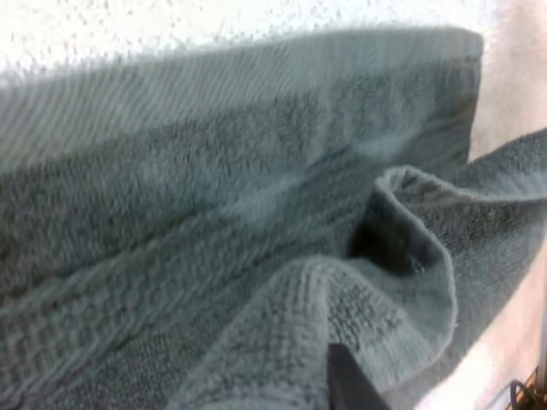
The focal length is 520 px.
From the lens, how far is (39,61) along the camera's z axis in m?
0.116

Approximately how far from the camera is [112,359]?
0.347 feet

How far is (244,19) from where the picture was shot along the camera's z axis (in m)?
0.169

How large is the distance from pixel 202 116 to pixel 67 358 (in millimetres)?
54

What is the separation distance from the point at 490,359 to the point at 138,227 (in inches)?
14.73

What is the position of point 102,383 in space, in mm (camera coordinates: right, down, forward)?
(-36, 34, 104)

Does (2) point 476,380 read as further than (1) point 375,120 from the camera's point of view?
Yes

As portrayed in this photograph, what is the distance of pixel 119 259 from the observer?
0.335ft

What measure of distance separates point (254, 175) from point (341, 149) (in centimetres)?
3.4

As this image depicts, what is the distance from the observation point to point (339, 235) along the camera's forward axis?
0.155m

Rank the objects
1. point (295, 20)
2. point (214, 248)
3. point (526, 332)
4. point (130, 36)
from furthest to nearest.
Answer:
point (526, 332)
point (295, 20)
point (130, 36)
point (214, 248)

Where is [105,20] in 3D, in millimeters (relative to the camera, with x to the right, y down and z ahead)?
(-46, -50, 135)

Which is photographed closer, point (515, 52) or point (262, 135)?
point (262, 135)

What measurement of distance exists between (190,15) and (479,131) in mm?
226

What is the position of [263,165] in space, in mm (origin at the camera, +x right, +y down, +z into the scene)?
(-5, -12, 125)

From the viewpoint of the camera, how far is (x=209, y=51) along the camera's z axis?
0.374ft

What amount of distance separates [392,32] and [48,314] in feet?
0.579

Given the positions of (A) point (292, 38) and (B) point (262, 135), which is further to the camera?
(A) point (292, 38)

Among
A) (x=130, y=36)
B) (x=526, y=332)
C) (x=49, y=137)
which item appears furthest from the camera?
(x=526, y=332)

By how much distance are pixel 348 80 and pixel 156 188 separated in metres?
0.066

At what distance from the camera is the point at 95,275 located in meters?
0.099

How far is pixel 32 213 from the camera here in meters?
0.088

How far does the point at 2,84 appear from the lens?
0.315 ft
